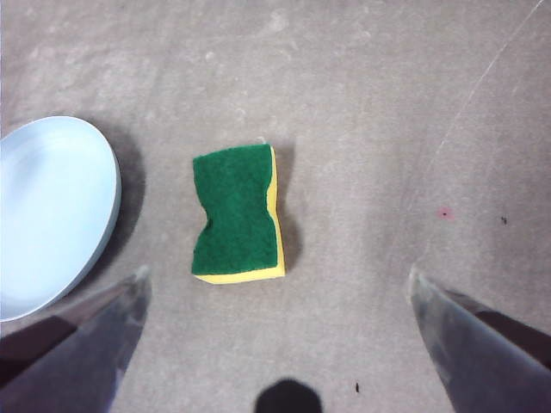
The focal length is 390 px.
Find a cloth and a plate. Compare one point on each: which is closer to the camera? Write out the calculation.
Cloth: at (237, 214), depth ≈ 28.6 cm
Plate: at (52, 216), depth ≈ 37.4 cm
Comparison: 28.6 < 37.4
Answer: cloth
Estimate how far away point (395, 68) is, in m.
0.327
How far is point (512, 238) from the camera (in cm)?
25.8
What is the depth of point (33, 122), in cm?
39.7
